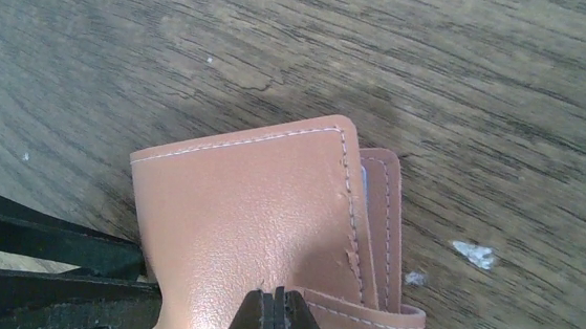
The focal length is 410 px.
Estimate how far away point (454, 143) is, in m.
0.104
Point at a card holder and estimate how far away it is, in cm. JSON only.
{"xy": [264, 209], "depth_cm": 10.5}
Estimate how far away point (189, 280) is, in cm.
11.4
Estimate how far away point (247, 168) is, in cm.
10.7
